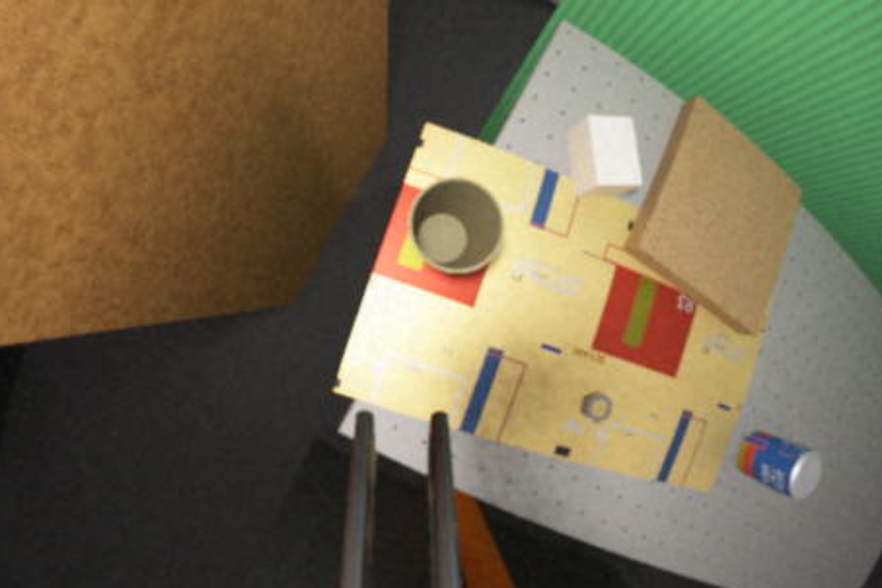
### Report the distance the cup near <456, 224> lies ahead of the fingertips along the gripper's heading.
39.4 centimetres

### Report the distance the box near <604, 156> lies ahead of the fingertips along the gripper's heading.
38.7 centimetres

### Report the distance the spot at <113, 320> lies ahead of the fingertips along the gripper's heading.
26.8 centimetres

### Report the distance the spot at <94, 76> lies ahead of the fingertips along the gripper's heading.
21.2 centimetres

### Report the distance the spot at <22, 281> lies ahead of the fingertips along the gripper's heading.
15.6 centimetres

